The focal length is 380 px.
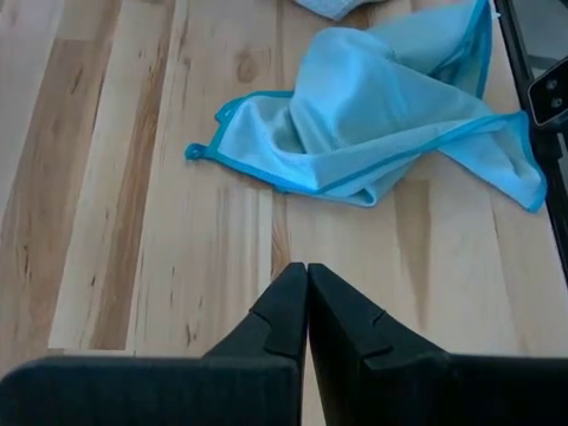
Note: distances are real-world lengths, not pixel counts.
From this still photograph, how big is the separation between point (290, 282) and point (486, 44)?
1.050 feet

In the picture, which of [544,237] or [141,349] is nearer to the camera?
[141,349]

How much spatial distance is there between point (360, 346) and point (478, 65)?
334mm

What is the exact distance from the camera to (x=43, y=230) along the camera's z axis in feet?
0.803

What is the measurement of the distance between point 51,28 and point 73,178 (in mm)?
135

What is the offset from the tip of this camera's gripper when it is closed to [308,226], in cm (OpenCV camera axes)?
(1.0, -1.0, 16.7)

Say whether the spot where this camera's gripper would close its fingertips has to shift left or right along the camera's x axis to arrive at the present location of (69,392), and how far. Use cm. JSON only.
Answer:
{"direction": "left", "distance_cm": 2.7}

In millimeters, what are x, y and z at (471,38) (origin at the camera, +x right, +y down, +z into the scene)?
(148, -138, 306)

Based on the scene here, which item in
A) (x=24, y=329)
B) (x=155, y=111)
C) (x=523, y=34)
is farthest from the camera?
(x=523, y=34)

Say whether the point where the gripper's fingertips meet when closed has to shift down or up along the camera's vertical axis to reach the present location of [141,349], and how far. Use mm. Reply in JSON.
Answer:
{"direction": "down", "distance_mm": 63}

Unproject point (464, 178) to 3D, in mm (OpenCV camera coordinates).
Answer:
(147, -28, 315)

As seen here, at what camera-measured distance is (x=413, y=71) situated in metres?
0.271

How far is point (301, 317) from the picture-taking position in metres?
0.071

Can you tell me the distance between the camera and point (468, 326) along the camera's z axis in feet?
0.889

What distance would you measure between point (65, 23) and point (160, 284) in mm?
230

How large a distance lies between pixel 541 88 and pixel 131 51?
344mm

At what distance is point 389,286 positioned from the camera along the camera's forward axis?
271 mm

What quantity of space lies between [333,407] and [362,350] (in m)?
0.024

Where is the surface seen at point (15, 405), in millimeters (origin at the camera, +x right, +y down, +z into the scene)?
(-24, 17, 33)

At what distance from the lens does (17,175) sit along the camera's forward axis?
0.254 m

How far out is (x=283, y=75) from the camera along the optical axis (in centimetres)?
32.2

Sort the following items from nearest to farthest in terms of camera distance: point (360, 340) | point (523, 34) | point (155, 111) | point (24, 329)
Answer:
point (360, 340) → point (24, 329) → point (155, 111) → point (523, 34)

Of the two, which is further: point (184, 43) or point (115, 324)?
point (184, 43)

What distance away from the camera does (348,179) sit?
26.0cm

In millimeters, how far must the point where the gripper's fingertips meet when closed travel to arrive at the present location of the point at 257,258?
155

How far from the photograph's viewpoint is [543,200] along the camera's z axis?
0.308 meters
